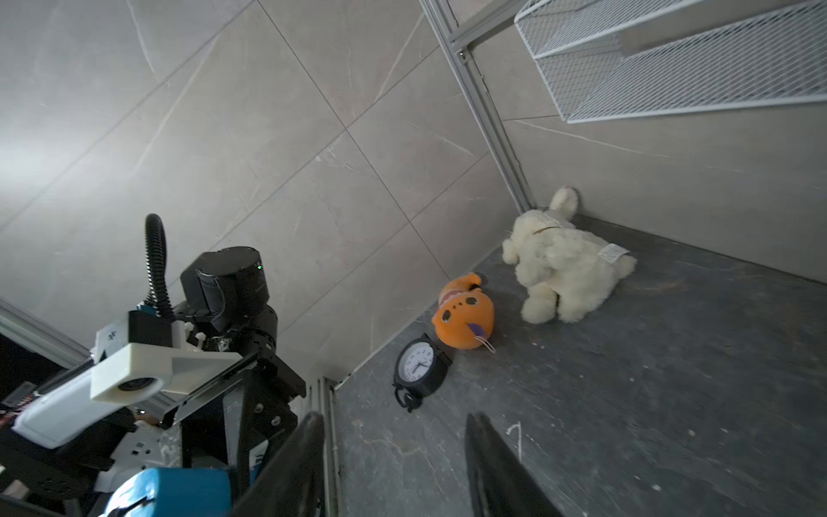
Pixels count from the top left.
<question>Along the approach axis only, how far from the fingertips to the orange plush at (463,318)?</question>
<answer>Ignoring sideways offset, the orange plush at (463,318) is ahead of the fingertips along the gripper's pointing direction by 36 cm.</answer>
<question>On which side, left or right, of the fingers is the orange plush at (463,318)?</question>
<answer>To grasp the orange plush at (463,318), the jaws have to slide right.</answer>
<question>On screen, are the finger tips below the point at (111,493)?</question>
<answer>No.</answer>
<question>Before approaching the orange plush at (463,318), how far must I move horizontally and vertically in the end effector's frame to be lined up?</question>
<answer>In the gripper frame, pointing the fingers straight at the orange plush at (463,318) calls for a shift of 11 cm right and 23 cm down.</answer>
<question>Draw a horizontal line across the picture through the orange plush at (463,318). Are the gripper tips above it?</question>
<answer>No.</answer>
